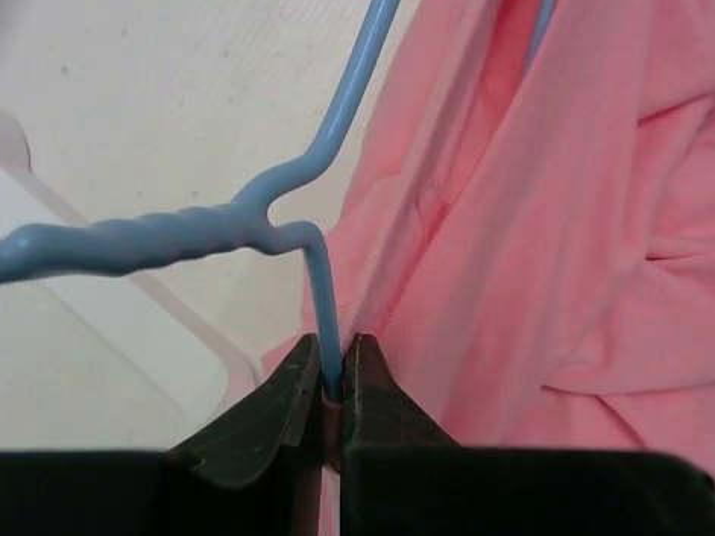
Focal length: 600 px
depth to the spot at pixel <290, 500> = 0.086 metres.
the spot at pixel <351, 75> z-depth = 0.253 metres.
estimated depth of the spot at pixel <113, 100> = 0.279 metres.
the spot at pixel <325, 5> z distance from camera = 0.259 metres.
